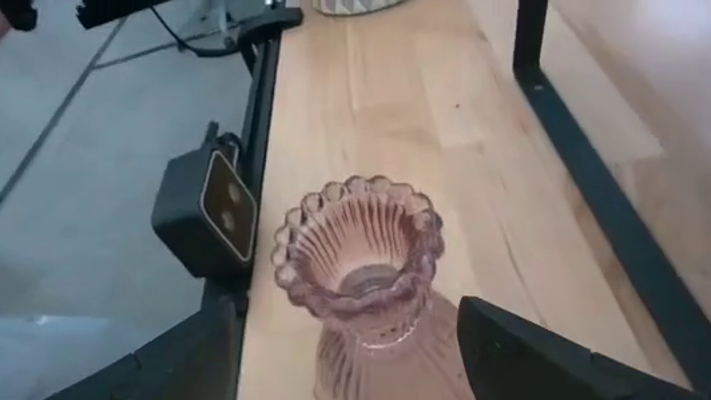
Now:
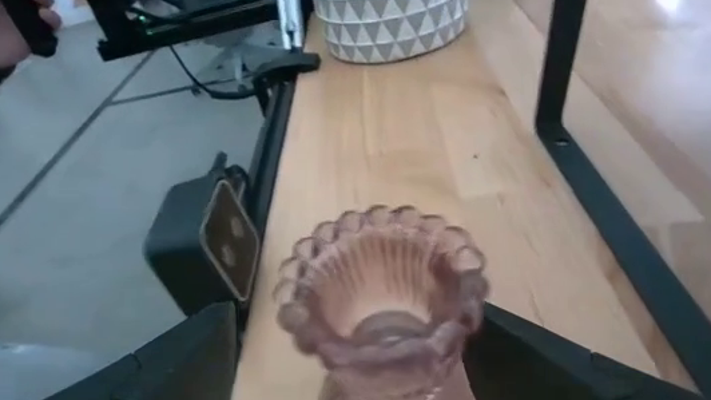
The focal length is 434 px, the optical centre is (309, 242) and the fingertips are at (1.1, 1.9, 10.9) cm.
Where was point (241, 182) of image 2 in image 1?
[234, 149]
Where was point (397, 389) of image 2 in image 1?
[375, 330]
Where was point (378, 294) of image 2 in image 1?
[361, 251]
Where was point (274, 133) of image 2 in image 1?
[263, 94]
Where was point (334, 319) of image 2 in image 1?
[323, 275]
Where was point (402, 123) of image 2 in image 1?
[386, 76]
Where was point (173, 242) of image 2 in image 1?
[176, 214]
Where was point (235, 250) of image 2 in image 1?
[235, 215]
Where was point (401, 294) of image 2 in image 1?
[380, 250]
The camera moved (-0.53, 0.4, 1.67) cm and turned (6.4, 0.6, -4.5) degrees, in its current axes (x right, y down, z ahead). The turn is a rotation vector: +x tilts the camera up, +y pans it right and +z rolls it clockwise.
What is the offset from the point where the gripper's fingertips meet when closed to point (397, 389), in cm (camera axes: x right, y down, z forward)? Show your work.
In image 1: (375, 330)
Lens distortion: small
With the camera's turn undone = (375, 330) rotated by (-6.4, -0.6, 4.5) degrees = (363, 387)
Parallax in x = 363 - 397 = -34 px
Pixels from centre = 363 - 309 = 54 px
Depth = (focal length * move right - pixels from centre * move ahead) / parallax = (434 * (-0.53) - 54 * 1.67) / (-34) = (-230.02 - 90.18) / (-34) = -320.2 / (-34) = 9.4 cm
Right of the camera = (x - centre x) * depth / focal length = (397 - 309) * 9.4 / 434 = 1.9 cm
Down from the camera = (y - centre y) * depth / focal length = (389 - 242) * 9.4 / 434 = 3.2 cm
From the fingertips = (right, down, depth) - fingertips = (1.9, 3.2, 9.4) - (1.1, 1.9, 10.9) = (0.8, 1.3, -1.5) cm
Between the fingers? yes
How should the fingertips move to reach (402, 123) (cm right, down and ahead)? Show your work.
In image 1: (386, 76)
Lens distortion: small
With the camera's turn undone = (386, 76) rotated by (-6.4, -0.6, 4.5) degrees = (389, 136)
Parallax in x = 389 - 402 = -13 px
Pixels from centre = 389 - 309 = 80 px
Depth = (focal length * move right - pixels from centre * move ahead) / parallax = (434 * (-0.53) - 80 * 1.67) / (-13) = (-230.02 - 133.6) / (-13) = -363.62 / (-13) = 28.0 cm
Right of the camera = (x - centre x) * depth / focal length = (402 - 309) * 28.0 / 434 = 6.0 cm
Down from the camera = (y - centre y) * depth / focal length = (123 - 242) * 28.0 / 434 = -7.7 cm
From the fingertips = (right, down, depth) - fingertips = (6.0, -7.7, 28.0) - (1.1, 1.9, 10.9) = (4.9, -9.6, 17.1) cm
Between the fingers? no
